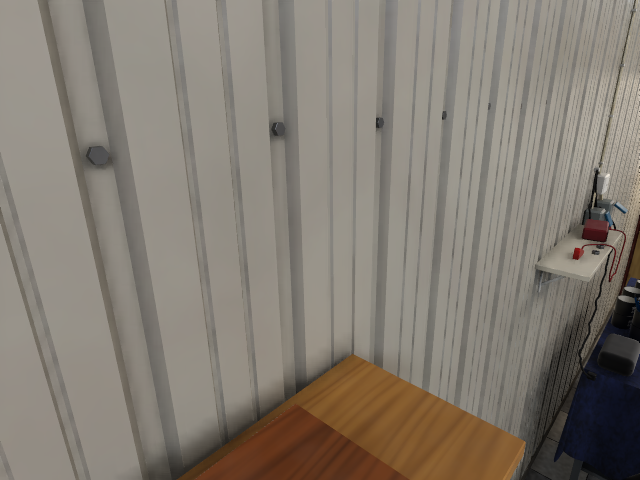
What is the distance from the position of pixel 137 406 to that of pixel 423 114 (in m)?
0.563

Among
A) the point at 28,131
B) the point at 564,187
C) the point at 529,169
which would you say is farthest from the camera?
the point at 564,187

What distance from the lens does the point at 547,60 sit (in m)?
1.036

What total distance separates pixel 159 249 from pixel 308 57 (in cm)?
26.2

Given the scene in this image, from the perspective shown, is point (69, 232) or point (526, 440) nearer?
point (69, 232)

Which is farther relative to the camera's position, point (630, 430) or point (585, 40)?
point (630, 430)

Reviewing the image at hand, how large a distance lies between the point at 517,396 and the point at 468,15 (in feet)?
4.894

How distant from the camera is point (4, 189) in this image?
285 mm

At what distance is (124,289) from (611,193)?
2652 millimetres

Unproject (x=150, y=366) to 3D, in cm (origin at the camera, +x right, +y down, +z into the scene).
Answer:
(-16.9, 12.6, 41.0)

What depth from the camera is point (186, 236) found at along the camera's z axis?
15.48 inches

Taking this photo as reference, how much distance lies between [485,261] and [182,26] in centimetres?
89.5

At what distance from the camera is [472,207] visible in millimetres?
889

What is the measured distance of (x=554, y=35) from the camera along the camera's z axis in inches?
40.62

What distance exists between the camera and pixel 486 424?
0.503 m

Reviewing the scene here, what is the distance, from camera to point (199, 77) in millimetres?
368

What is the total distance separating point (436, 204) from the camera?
0.790m

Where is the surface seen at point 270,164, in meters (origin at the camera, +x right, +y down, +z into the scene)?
(-0.054, -0.082, 0.450)

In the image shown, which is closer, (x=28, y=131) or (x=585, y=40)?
(x=28, y=131)

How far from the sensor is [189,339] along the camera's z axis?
422 mm

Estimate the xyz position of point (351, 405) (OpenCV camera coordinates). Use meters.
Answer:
(0.041, 0.216, 0.537)

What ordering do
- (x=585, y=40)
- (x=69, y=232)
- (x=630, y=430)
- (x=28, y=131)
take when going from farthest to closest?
1. (x=630, y=430)
2. (x=585, y=40)
3. (x=69, y=232)
4. (x=28, y=131)

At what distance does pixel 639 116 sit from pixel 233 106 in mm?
2900
